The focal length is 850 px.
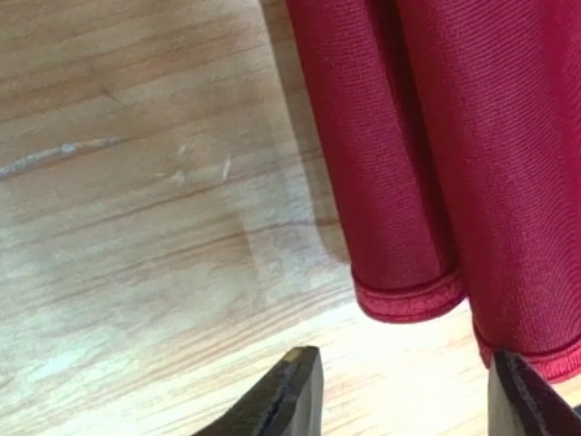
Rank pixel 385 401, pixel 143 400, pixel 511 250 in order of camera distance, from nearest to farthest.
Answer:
pixel 511 250, pixel 143 400, pixel 385 401

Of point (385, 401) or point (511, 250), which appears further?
point (385, 401)

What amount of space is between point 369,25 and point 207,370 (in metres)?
0.076

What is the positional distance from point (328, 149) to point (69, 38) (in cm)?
4.2

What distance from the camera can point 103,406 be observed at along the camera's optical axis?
164 mm

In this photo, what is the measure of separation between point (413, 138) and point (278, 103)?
2.2cm

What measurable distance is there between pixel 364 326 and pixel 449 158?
0.051m

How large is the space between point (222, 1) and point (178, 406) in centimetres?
8.2

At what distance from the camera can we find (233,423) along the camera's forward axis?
4.17 inches

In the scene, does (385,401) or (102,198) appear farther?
(385,401)

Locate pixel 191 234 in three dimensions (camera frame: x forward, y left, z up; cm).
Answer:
(14.8, 1.6, -0.3)

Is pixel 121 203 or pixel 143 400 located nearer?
pixel 121 203

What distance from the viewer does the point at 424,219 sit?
0.470 feet

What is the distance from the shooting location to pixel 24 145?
0.130 metres

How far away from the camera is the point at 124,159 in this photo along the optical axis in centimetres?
13.6

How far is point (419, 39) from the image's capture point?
125 mm

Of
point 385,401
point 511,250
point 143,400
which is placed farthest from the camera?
point 385,401

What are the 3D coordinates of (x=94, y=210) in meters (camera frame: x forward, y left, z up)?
(0.140, 0.030, 0.001)

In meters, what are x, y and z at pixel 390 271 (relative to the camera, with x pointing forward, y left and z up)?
(0.147, -0.018, -0.009)

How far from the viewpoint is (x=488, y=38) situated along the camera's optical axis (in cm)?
12.3

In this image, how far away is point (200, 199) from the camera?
0.473 feet

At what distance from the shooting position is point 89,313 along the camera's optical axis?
151mm

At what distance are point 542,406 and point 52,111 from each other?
0.266ft
